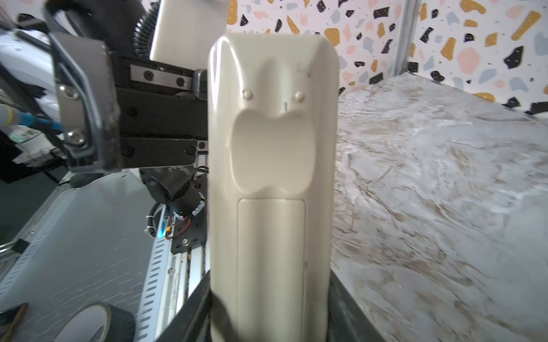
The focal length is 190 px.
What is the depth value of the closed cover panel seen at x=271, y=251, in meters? about 0.066 m
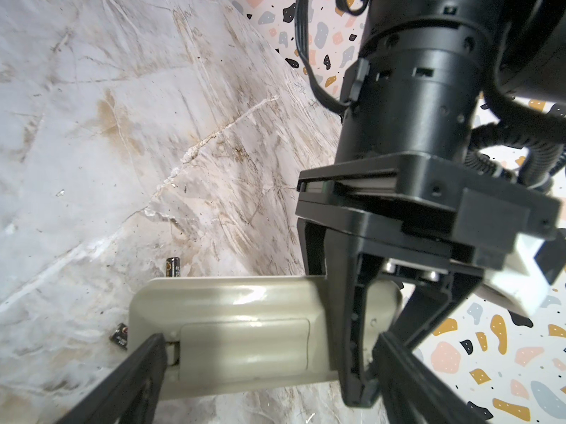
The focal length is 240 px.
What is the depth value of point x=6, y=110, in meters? about 0.140 m
